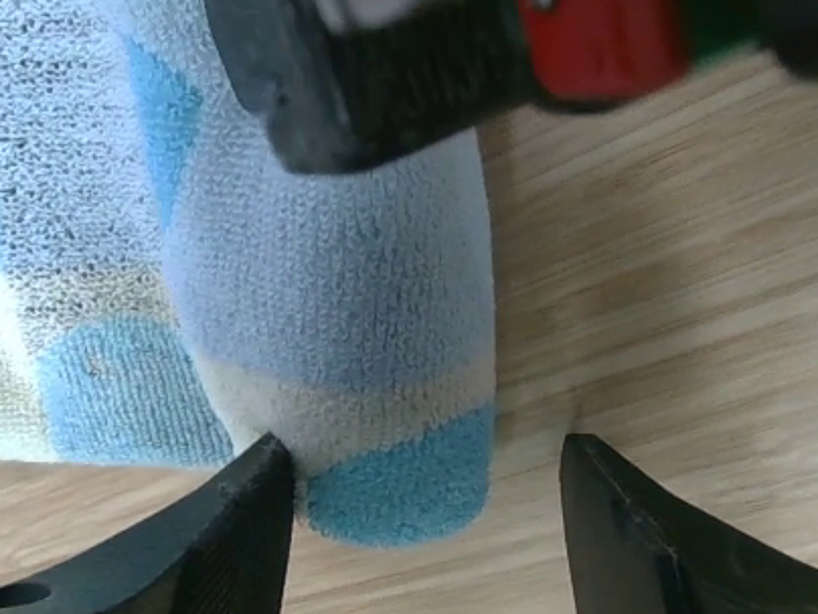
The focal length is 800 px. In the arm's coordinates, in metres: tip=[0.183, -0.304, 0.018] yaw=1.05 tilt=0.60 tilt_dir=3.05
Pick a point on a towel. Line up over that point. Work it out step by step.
Towel: at (69, 262)
Going straight down, the gripper lands at: (437, 454)
Error right in the image ~ -0.070 m
Error up in the image ~ 0.034 m
Image right, in the arm's axes = (cos(yaw), sin(yaw)) = (cos(1.05), sin(1.05)) = (0.498, 0.867)
Image up, in the arm's axes = (-sin(yaw), cos(yaw)) = (-0.867, 0.498)
Move = error right * image right + error up * image up = -0.070 * (0.498, 0.867) + 0.034 * (-0.867, 0.498) = (-0.064, -0.044) m
Target = tip + move = (0.183, -0.304) + (-0.064, -0.044) = (0.119, -0.348) m
Distance to move = sqrt((-0.064)**2 + (-0.044)**2) = 0.078 m
Already lined up (within 0.02 m)? 0.078 >= 0.02, so no
